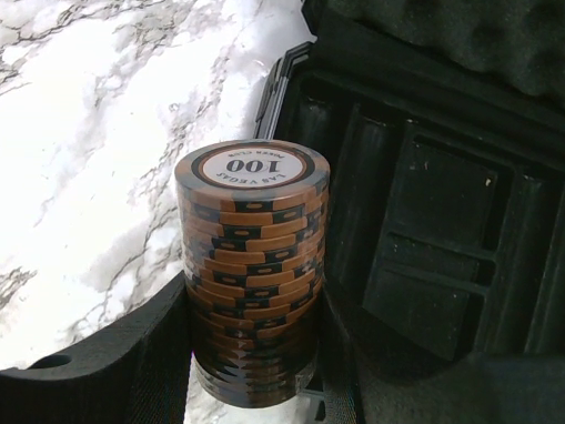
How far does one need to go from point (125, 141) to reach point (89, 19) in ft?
0.265

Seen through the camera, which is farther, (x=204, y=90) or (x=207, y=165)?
(x=204, y=90)

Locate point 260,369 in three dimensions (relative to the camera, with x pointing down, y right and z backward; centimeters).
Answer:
(4.4, -0.6, -11.9)

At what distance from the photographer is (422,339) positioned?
34.4cm

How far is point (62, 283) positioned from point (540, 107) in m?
0.346

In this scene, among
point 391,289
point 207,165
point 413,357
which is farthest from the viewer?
point 391,289

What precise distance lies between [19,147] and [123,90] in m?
0.075

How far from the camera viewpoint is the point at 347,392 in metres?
0.084

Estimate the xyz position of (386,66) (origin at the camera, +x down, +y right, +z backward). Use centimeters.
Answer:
(-9.1, 6.5, -27.3)

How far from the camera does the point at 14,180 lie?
272mm

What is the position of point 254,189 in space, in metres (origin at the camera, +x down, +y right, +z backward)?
(-0.005, -0.006, -0.101)

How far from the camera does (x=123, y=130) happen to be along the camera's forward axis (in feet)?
0.948

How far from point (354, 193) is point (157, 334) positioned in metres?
0.244

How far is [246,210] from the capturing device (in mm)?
98

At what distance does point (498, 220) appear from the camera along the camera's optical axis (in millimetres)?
347

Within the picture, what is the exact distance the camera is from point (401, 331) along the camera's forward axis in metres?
0.339

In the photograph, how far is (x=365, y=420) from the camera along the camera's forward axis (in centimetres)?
7.0

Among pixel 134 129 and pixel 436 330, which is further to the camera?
pixel 436 330

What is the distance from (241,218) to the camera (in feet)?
0.323

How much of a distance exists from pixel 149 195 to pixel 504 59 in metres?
0.255

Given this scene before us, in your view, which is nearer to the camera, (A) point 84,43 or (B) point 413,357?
(B) point 413,357

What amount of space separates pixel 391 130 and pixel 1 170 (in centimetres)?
26.5

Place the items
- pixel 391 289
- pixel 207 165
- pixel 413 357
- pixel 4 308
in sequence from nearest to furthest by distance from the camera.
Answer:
pixel 413 357 → pixel 207 165 → pixel 4 308 → pixel 391 289
